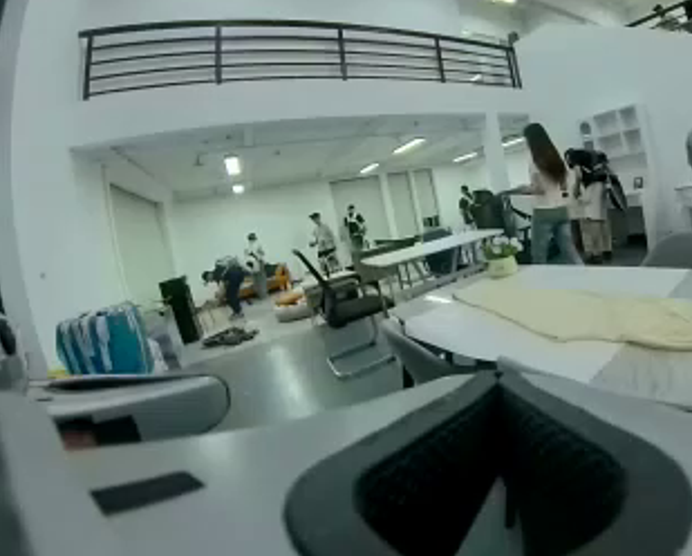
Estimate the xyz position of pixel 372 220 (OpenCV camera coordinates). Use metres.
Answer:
(0.598, -1.345, 8.194)

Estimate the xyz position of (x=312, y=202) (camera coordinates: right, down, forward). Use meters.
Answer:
(-0.852, -1.766, 8.449)

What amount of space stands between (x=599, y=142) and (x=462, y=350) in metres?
4.40

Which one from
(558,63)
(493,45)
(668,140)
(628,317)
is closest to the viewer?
(628,317)

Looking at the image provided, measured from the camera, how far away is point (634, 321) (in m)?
0.56

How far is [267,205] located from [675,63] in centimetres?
829.7

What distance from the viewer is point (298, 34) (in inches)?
155.80

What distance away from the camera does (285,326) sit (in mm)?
5426

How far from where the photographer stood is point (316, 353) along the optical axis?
3.69m

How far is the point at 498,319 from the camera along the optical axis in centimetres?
91.3

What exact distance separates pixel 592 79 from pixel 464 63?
219.1cm

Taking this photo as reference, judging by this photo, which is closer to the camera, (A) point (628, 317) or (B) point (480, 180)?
(A) point (628, 317)

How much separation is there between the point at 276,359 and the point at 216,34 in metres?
3.80

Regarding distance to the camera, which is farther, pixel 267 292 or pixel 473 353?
pixel 267 292

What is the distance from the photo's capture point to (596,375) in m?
0.50

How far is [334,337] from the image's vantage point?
159.11 inches

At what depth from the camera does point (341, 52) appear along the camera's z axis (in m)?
4.05

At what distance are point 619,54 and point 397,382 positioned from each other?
4680mm

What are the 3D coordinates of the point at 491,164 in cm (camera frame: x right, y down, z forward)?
(218.5, -176.0, 474.5)

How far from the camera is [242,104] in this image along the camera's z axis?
12.559 feet

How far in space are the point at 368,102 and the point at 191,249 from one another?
559.2cm

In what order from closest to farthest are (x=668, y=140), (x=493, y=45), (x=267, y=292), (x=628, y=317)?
(x=628, y=317)
(x=668, y=140)
(x=493, y=45)
(x=267, y=292)

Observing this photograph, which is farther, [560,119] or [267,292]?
[267,292]
